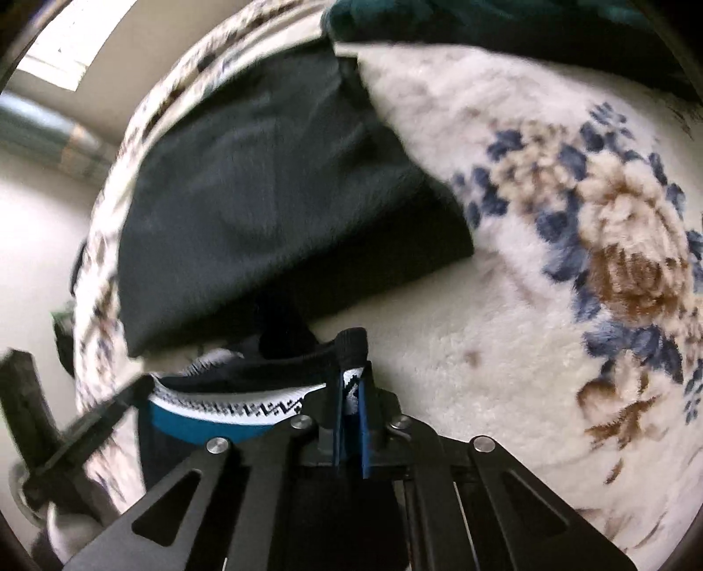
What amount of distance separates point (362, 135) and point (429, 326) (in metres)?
0.124

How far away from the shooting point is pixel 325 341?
0.590 ft

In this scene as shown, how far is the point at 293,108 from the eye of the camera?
18.8 cm

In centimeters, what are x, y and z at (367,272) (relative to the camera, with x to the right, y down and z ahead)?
(0.9, -1.4, 15.6)

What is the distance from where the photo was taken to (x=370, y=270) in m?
0.155

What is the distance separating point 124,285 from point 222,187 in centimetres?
19.7

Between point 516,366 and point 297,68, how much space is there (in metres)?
0.307

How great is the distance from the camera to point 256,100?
0.216 meters

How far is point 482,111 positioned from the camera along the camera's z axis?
157 millimetres

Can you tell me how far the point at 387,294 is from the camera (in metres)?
0.170

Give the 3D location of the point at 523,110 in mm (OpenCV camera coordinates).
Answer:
(135, -146, 141)

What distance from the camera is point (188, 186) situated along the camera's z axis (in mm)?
231

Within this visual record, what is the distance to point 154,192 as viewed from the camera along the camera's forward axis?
25.9 cm

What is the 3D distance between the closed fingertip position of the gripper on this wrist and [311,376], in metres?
0.031

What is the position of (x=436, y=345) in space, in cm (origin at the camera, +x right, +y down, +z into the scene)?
(5.0, 2.8, 15.2)

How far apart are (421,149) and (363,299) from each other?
0.120m

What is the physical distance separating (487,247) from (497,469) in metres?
0.129

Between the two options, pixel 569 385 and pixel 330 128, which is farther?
pixel 330 128

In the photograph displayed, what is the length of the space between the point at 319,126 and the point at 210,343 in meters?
0.191

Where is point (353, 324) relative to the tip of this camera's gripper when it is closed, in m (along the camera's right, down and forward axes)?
(0.000, -0.018, 0.045)

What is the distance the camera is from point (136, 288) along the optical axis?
0.773 ft

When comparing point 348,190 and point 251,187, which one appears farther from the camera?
point 251,187

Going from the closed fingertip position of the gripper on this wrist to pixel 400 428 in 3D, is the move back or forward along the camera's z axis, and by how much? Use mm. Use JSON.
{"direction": "back", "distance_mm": 53}

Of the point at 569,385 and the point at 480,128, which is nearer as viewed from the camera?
the point at 569,385

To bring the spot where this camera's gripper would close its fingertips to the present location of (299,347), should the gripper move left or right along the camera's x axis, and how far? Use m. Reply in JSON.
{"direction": "left", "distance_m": 0.034}
